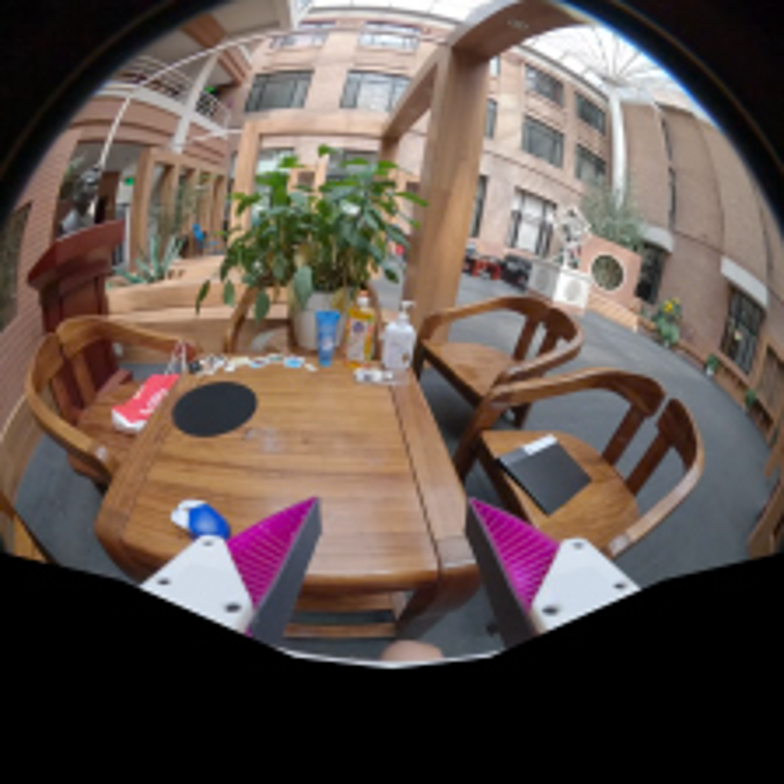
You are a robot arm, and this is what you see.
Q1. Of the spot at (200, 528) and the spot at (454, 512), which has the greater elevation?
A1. The spot at (200, 528).

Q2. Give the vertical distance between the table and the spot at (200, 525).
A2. Roughly 33 millimetres.

